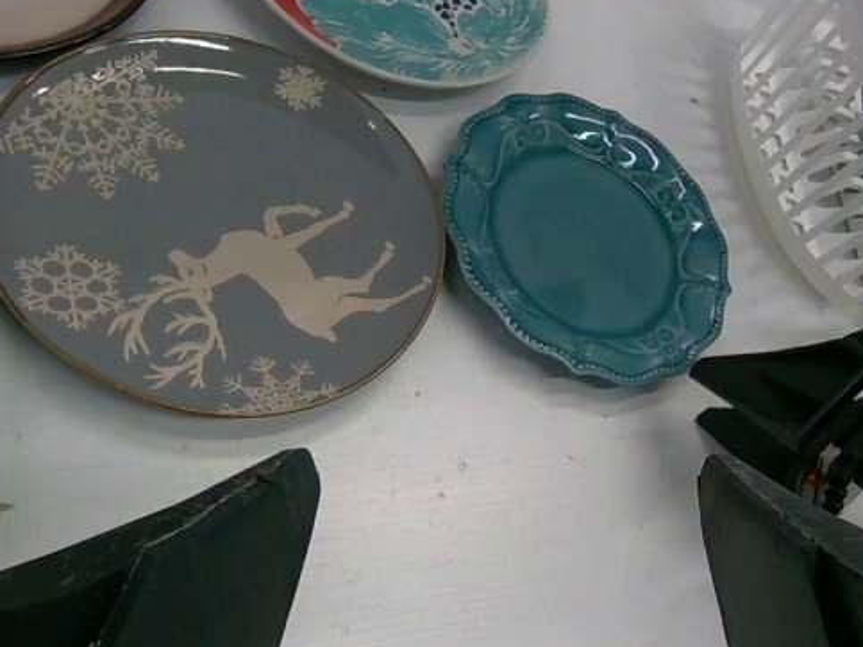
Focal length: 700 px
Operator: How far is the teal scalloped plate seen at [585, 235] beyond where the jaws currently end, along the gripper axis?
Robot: around 28.4 centimetres
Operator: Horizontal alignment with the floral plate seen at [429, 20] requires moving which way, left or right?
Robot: left
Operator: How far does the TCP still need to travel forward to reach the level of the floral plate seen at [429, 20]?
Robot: around 39.2 centimetres
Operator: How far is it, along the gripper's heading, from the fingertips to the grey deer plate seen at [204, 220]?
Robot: around 20.3 centimetres
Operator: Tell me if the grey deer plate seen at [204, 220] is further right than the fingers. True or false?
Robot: false
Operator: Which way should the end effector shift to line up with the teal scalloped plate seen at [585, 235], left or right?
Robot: right
